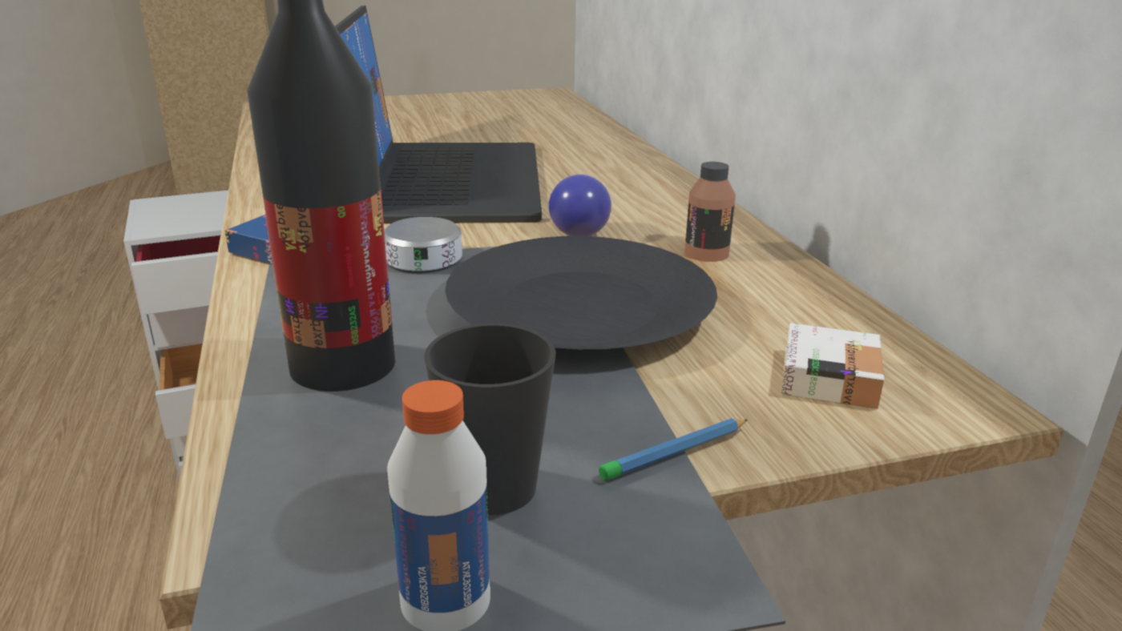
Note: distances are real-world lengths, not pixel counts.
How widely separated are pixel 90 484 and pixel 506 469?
162.3 centimetres

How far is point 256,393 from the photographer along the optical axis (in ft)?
2.234

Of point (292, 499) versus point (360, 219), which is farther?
point (360, 219)

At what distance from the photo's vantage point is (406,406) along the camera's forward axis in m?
0.417

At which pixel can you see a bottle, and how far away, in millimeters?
[439,512], 427 millimeters

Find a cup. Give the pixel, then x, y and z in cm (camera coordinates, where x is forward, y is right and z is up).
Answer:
(500, 407), at (50.4, -3.6, -5.4)

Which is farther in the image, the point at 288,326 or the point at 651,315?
the point at 651,315

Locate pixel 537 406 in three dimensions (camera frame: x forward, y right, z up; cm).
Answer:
(52.1, -1.4, -5.6)

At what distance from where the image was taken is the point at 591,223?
96.6 centimetres

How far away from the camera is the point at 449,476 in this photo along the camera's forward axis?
1.387ft

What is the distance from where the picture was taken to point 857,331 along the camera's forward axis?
797mm

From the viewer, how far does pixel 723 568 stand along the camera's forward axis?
0.510 m

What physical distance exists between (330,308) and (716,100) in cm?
72.0

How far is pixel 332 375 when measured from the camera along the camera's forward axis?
0.679 m

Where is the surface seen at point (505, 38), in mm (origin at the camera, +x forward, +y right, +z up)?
(3188, -209, 1037)

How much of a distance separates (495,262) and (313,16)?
349 mm

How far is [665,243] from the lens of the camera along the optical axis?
99.2 cm

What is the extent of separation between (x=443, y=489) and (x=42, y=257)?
119.36 inches
